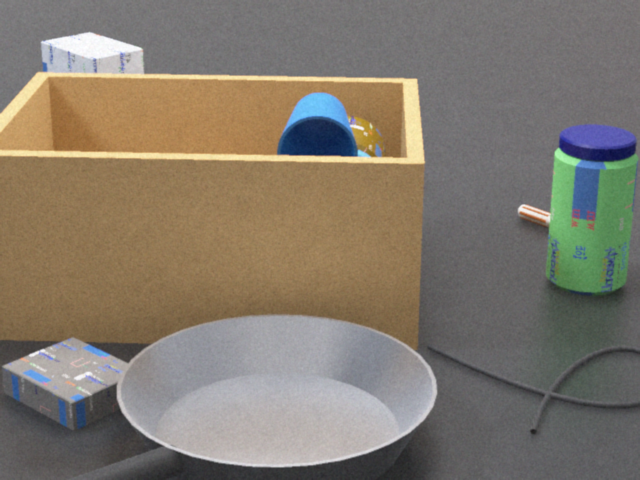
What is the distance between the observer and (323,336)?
1126 millimetres

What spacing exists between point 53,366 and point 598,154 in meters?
0.52

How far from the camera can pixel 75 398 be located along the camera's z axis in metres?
1.04

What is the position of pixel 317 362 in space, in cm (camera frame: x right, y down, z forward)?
(-0.2, 10.1, 112.4)

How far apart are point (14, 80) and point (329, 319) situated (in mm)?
1000

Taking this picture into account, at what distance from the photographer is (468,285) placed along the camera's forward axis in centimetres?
130.5

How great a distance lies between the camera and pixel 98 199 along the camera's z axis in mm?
1137

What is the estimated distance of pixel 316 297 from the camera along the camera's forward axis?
116.2 cm

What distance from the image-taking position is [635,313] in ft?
4.10

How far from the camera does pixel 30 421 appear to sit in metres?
1.06

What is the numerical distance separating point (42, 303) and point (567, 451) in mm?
464

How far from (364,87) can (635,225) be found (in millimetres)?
340

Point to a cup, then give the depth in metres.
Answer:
(318,130), 1.266 metres

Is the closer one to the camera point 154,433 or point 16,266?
point 154,433

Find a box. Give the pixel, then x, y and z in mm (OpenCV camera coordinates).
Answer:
[66,382], at (-198, 111, 1064)

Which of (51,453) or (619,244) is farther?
(619,244)

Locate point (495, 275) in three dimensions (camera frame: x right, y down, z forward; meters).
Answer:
(0.171, 0.035, 1.327)

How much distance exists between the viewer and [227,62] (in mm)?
2072

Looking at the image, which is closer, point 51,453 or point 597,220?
point 51,453
